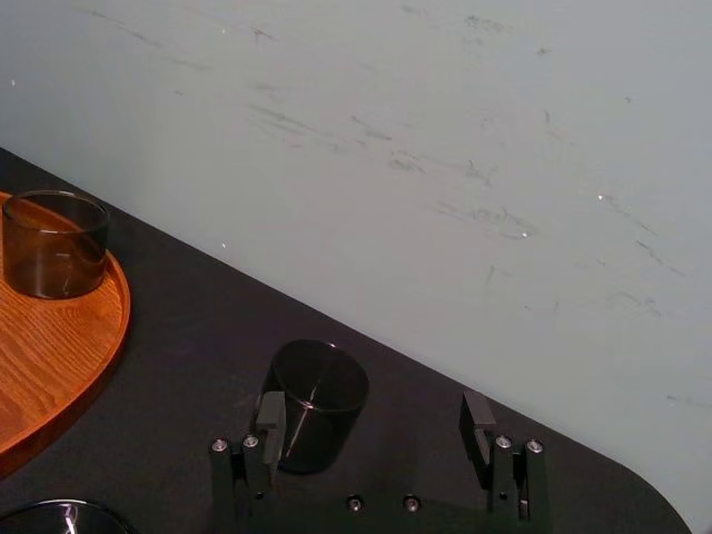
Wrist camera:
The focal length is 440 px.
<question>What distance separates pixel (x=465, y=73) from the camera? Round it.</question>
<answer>35 centimetres.</answer>
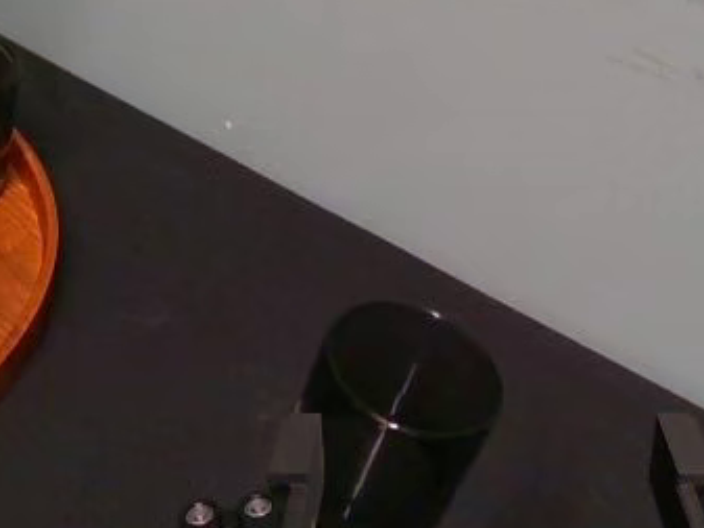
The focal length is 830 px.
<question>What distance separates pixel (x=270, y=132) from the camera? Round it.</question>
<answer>48 centimetres.</answer>
